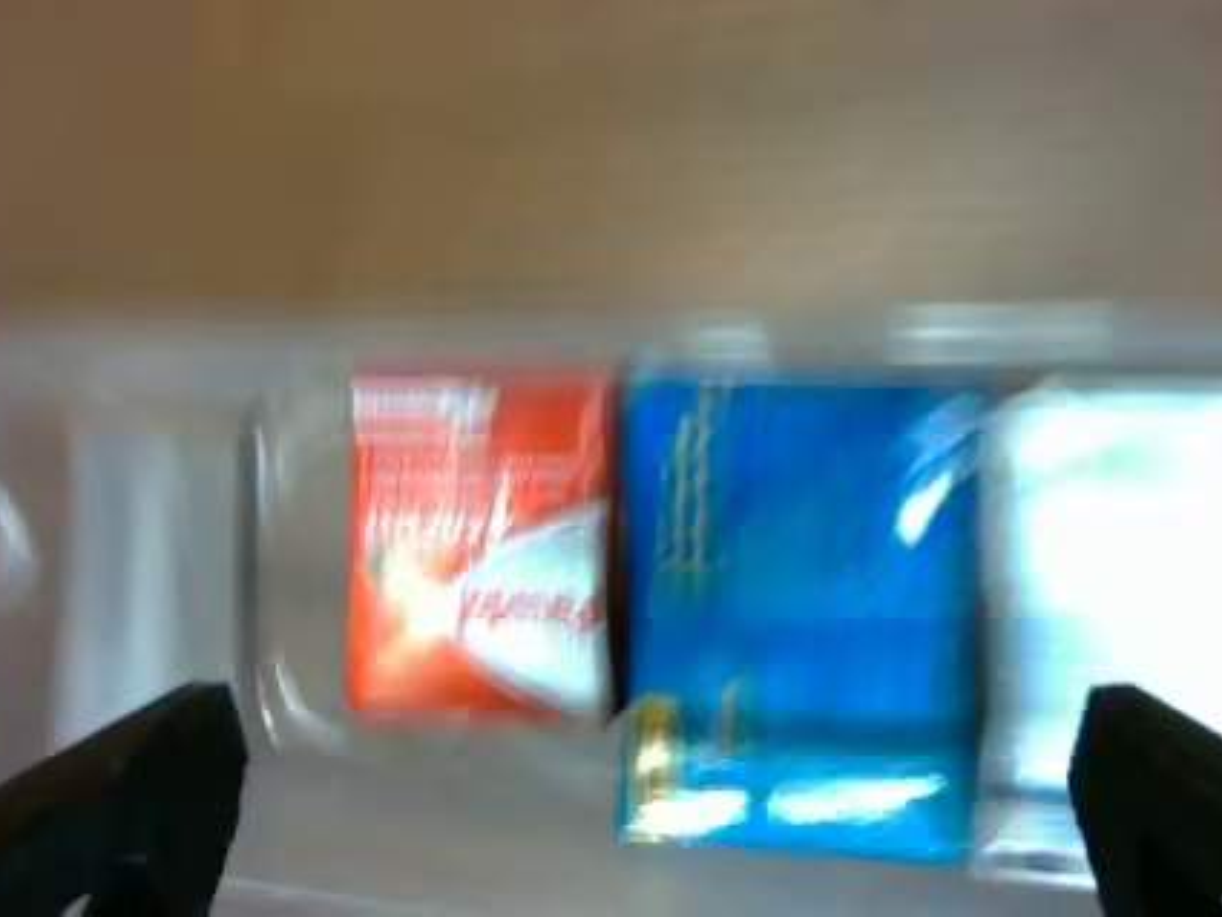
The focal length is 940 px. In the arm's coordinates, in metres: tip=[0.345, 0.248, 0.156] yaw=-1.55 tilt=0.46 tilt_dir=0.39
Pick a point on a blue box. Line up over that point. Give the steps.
Blue box: at (803, 484)
Where the gripper would land: (745, 540)
Error right in the picture ≈ 0.014 m
Error up in the picture ≈ 0.015 m
Picture right, in the arm's axes = (cos(yaw), sin(yaw)) = (cos(-1.55), sin(-1.55)) = (0.021, -1.000)
Picture up, in the arm's axes = (-sin(yaw), cos(yaw)) = (1.000, 0.021)
Move = error right · picture right + error up · picture up = 0.014 · (0.021, -1.000) + 0.015 · (1.000, 0.021) = (0.015, -0.014) m
Target = tip + move = (0.345, 0.248) + (0.015, -0.014) = (0.360, 0.234) m
Distance to move = √(0.015² + (-0.014)²) = 0.021 m
Lined up already (within 0.02 m)? 0.021 ≥ 0.02, so no
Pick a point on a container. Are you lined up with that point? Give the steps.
Container: at (139, 455)
Where the gripper would land: (745, 540)
Error right in the picture ≈ -0.203 m
Error up in the picture ≈ 0.016 m
Picture right, in the arm's axes = (cos(yaw), sin(yaw)) = (cos(-1.55), sin(-1.55)) = (0.021, -1.000)
Picture up, in the arm's axes = (-sin(yaw), cos(yaw)) = (1.000, 0.021)
Move = error right · picture right + error up · picture up = -0.203 · (0.021, -1.000) + 0.016 · (1.000, 0.021) = (0.012, 0.203) m
Target = tip + move = (0.345, 0.248) + (0.012, 0.203) = (0.357, 0.451) m
Distance to move = √(0.012² + 0.203²) = 0.203 m
Lined up (within 0.02 m)? 0.203 ≥ 0.02, so no
